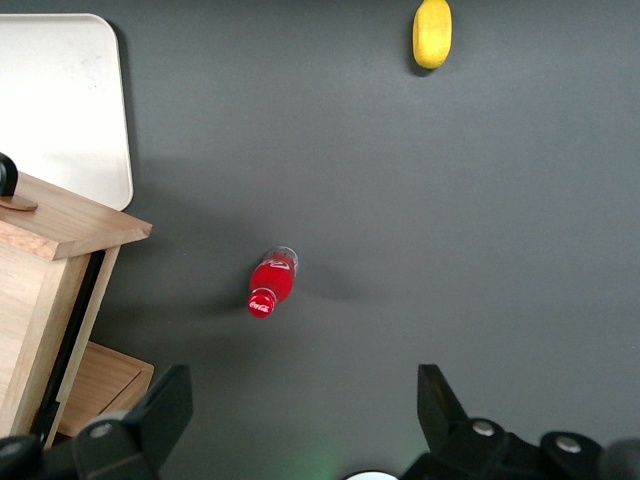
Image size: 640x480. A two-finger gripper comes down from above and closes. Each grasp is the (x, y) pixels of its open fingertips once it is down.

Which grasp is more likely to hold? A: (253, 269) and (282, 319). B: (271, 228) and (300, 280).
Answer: A

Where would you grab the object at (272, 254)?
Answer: [[232, 298], [295, 290]]

